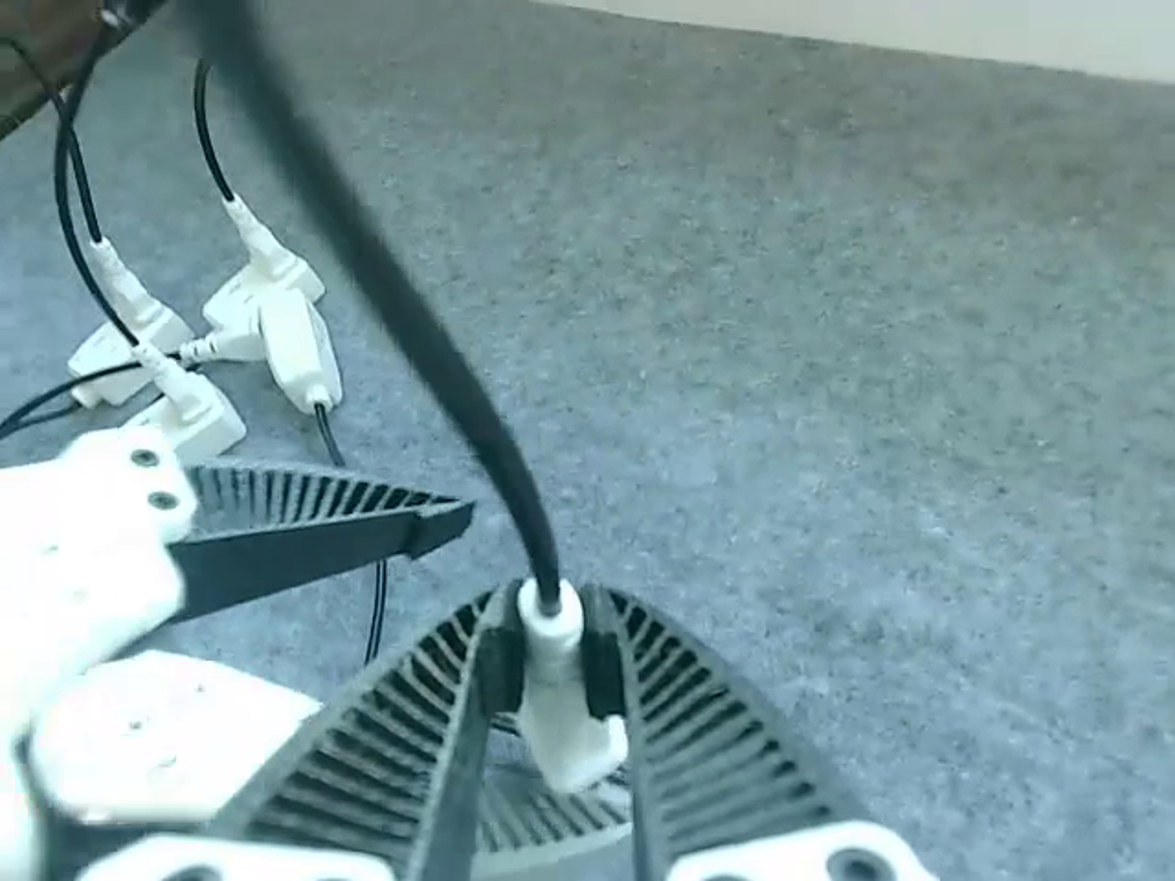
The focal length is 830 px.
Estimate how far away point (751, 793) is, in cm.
8.4
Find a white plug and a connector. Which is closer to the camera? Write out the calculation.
White plug: at (577, 747), depth: about 13.3 cm
Connector: at (276, 267), depth: about 37.1 cm
Comparison: 13.3 < 37.1
Closer to the camera: white plug
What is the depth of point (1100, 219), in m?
0.33
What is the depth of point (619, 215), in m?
0.39
